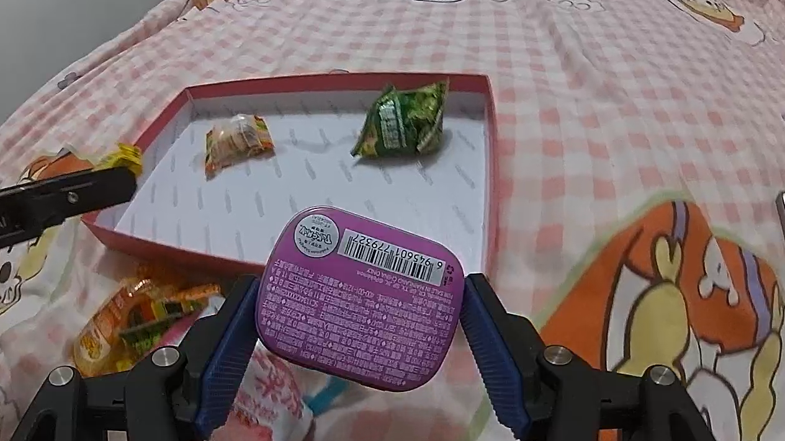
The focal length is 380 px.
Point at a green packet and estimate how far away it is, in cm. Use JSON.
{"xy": [403, 122], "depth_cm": 24.6}
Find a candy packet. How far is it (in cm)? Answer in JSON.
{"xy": [237, 139], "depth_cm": 27.8}
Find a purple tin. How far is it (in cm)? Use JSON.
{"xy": [358, 298], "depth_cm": 10.1}
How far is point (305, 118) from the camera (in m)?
0.310
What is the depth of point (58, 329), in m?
0.203
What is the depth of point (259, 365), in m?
0.143
